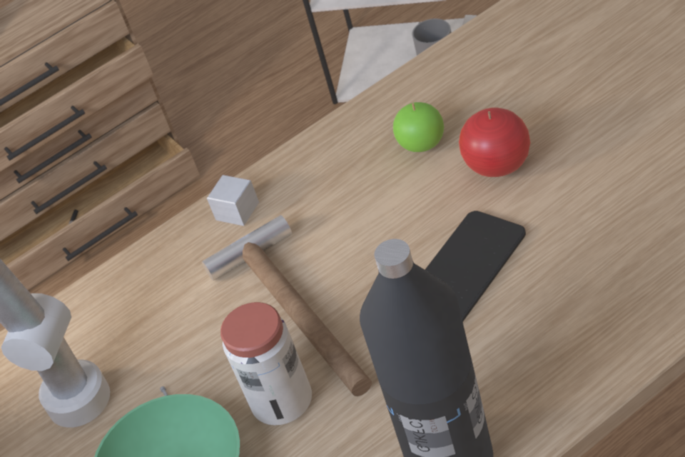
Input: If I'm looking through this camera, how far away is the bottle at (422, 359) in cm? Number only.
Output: 110
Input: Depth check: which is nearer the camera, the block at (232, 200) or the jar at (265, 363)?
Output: jar
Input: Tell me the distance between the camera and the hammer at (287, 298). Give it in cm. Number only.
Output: 145
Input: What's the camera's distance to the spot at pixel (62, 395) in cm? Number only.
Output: 140
